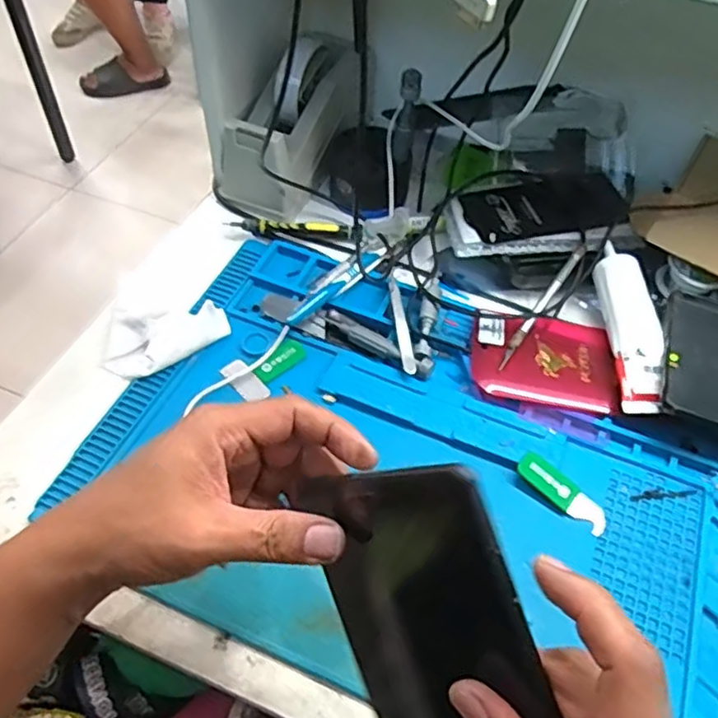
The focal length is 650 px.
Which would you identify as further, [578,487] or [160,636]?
[578,487]

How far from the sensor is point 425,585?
48.7cm

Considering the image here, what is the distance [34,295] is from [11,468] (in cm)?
138.9

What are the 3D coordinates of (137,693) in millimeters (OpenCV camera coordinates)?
(-154, 233, 452)

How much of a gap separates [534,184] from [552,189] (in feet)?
0.057

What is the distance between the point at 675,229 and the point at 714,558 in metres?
0.268

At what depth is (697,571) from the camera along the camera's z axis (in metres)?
0.436

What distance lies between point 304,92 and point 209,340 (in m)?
0.269

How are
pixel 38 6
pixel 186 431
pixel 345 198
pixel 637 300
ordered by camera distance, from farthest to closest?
1. pixel 38 6
2. pixel 345 198
3. pixel 637 300
4. pixel 186 431

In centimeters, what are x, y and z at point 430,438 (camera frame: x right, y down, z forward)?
(5.4, 6.0, 49.0)

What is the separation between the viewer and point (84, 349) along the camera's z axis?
53.5 cm

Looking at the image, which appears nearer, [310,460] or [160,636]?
[310,460]

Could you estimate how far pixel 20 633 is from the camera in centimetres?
31.2

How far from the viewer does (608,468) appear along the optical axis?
481 millimetres

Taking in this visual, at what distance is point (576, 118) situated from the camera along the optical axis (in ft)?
2.105

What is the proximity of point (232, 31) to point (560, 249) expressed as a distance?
1.140ft

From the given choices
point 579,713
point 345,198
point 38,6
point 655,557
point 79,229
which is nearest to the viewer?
point 579,713

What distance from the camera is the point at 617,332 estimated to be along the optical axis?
0.517 meters

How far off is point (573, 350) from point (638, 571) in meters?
0.180

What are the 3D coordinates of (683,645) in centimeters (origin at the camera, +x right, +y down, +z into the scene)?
(20.3, 17.9, 40.7)

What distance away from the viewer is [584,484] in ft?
1.545

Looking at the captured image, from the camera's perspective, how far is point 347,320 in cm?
54.8
